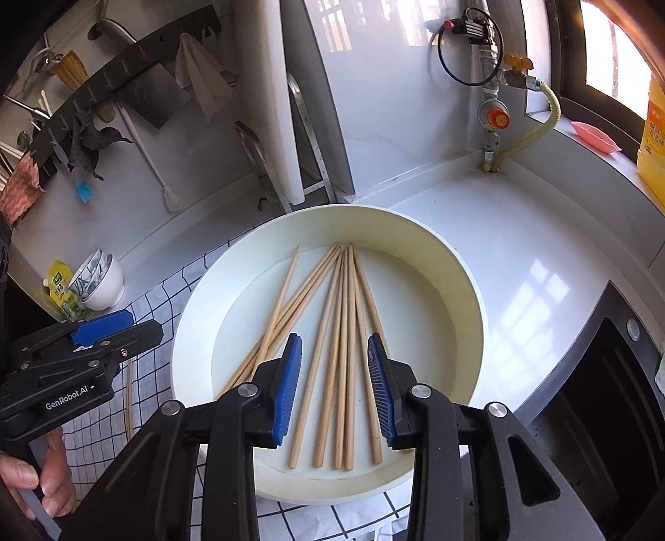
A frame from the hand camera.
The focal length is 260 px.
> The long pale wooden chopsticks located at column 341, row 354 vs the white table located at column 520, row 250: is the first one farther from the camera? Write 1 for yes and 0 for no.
0
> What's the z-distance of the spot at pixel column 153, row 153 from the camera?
36.6 cm
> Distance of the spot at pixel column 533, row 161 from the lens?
30.4 cm
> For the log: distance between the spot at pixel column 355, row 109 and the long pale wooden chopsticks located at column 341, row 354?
28.4 cm
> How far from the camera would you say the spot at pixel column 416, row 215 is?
36.3 cm
